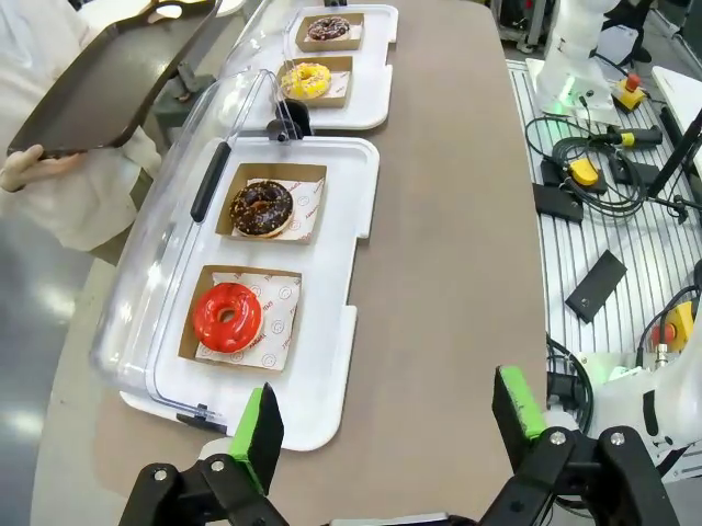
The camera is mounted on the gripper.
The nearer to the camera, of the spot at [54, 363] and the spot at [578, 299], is the spot at [578, 299].
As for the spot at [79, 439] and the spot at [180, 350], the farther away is the spot at [79, 439].
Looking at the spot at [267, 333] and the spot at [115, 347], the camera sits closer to the spot at [115, 347].
